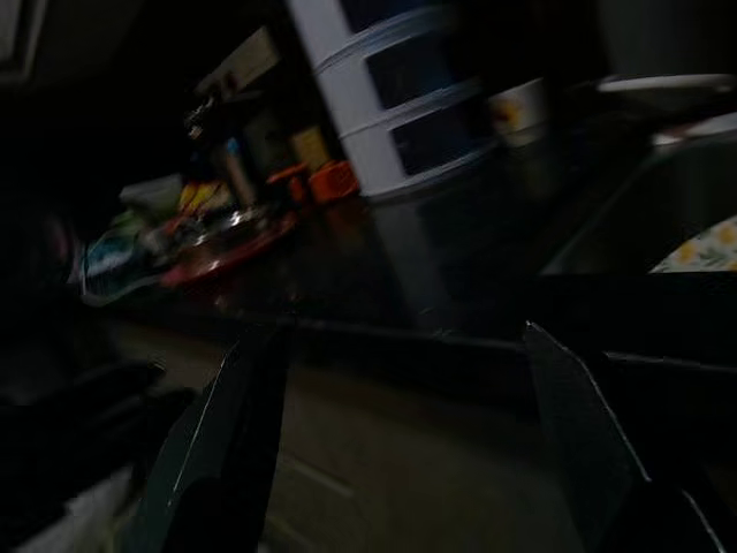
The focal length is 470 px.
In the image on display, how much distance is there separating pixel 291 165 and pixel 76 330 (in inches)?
22.84

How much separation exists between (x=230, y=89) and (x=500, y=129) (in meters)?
0.715

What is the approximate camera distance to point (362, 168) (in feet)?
2.401

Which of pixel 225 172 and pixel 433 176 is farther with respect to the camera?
pixel 225 172

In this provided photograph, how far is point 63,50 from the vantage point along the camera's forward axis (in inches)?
43.51

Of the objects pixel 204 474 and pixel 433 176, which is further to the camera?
pixel 433 176

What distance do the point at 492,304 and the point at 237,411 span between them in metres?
0.194

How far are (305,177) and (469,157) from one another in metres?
0.406

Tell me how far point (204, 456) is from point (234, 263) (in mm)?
609

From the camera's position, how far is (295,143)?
1.109m

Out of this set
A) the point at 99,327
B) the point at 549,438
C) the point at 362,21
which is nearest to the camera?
the point at 549,438

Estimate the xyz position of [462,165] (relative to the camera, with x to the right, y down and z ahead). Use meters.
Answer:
(0.133, -0.149, 0.700)

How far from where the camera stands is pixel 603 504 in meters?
0.073

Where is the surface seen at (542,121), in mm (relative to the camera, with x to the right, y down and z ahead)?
(258, -218, 714)

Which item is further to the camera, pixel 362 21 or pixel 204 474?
pixel 362 21

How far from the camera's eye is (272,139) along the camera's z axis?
1.139m

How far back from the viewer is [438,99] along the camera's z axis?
0.680m

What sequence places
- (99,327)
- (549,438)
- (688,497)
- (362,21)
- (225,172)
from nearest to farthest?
(688,497), (549,438), (362,21), (99,327), (225,172)

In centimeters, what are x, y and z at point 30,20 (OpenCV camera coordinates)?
(-70.8, -50.4, 96.8)

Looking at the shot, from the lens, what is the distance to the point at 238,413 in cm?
7.5

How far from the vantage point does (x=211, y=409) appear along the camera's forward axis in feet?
0.251

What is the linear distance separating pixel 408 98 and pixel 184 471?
0.672m

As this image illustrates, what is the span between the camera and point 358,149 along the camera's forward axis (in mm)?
718
